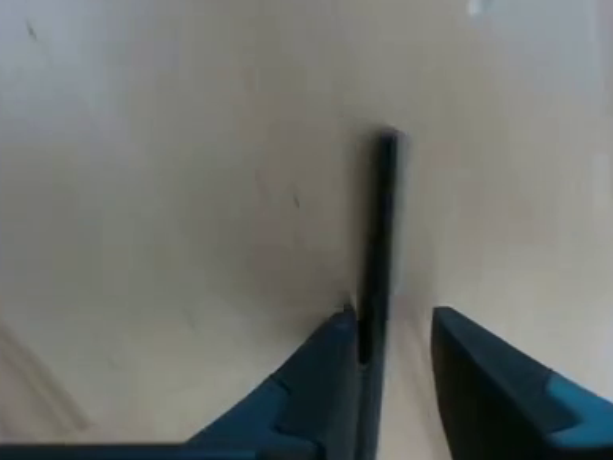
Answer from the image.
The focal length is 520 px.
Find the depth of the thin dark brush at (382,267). It's roughly 10.6 centimeters from the lens.
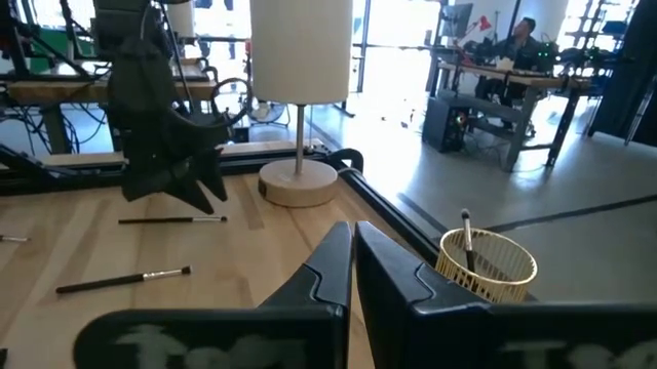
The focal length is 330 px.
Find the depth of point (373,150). It's roughly 339.5 centimeters from the lens.
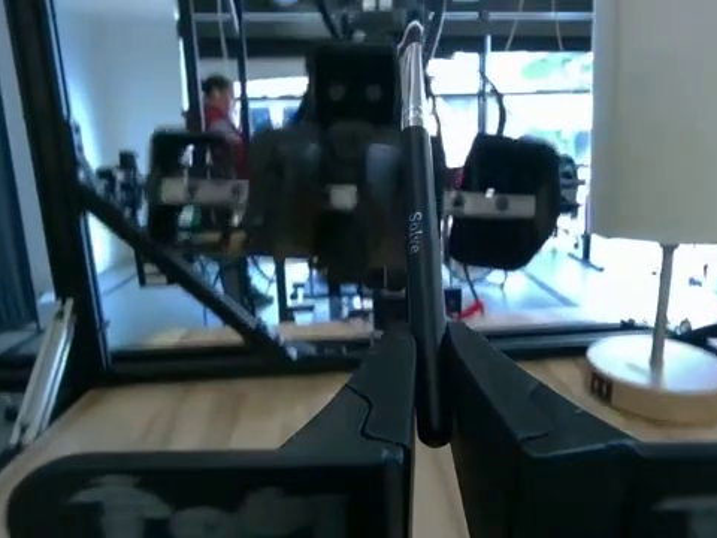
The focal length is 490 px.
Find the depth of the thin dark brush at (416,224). It's roughly 11.1 centimeters from the lens.
